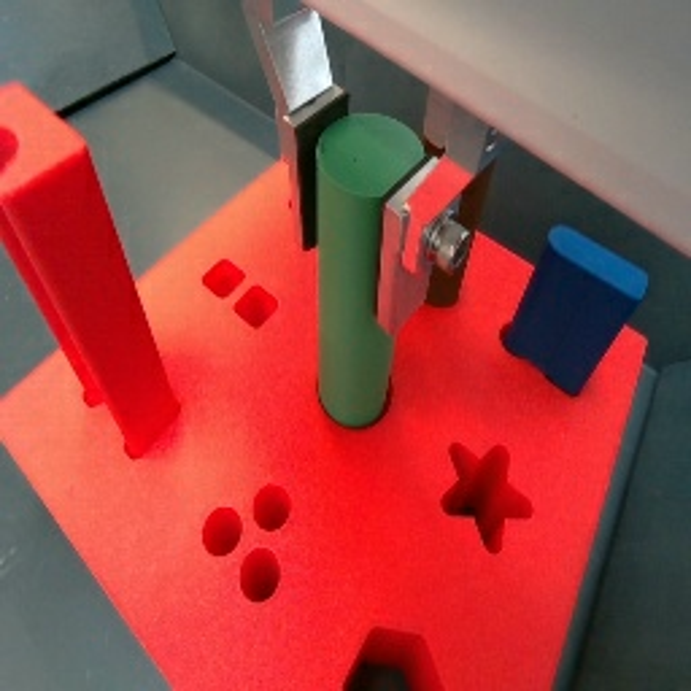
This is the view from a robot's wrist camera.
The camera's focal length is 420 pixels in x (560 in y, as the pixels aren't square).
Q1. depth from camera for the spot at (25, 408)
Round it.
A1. 19 cm

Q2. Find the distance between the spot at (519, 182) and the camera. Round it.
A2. 29 cm

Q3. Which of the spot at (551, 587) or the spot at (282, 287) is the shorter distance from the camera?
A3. the spot at (551, 587)

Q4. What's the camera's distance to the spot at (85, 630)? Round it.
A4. 19 cm

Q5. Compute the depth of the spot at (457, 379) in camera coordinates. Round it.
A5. 20 cm

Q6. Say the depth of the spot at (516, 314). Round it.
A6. 20 cm

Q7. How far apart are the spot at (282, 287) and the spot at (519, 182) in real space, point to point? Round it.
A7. 18 cm

